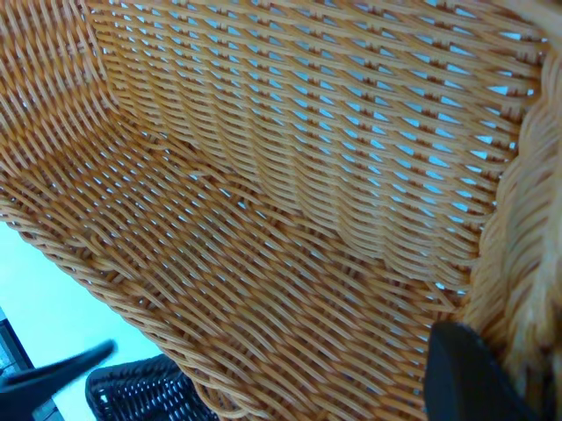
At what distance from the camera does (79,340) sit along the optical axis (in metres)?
0.691

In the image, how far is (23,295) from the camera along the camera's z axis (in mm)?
767

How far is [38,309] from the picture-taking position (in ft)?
2.452

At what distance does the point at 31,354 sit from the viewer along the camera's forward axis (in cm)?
84.3

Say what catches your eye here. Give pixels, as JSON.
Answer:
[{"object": "brown weave", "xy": [263, 175]}, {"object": "black basket", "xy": [141, 395]}]

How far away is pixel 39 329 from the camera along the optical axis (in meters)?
0.775
